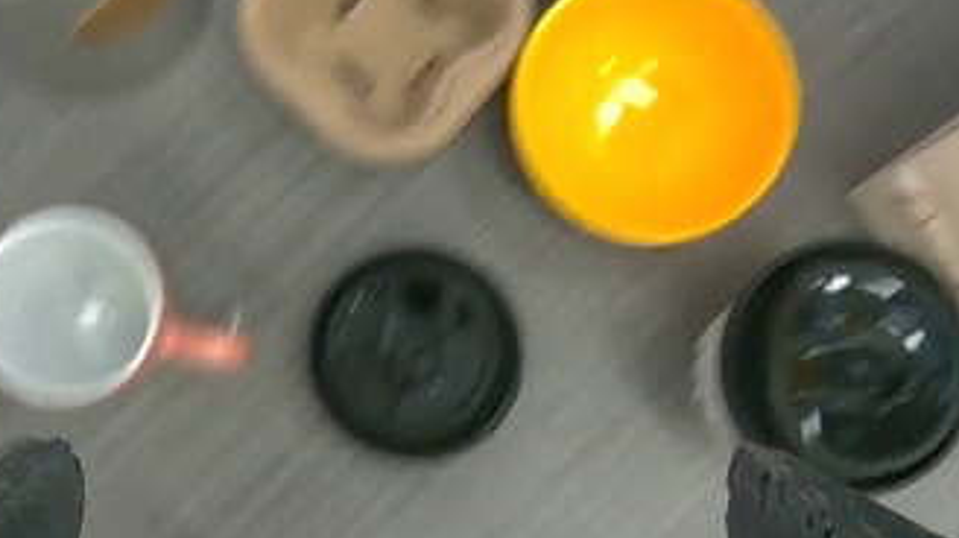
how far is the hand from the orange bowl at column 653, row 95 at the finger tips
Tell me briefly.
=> Approximately 36.9 centimeters.
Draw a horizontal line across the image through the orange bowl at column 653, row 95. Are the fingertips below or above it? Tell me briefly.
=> In the image, the fingertips are below the orange bowl at column 653, row 95.
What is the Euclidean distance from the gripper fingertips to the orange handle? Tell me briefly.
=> 29.6 centimeters.
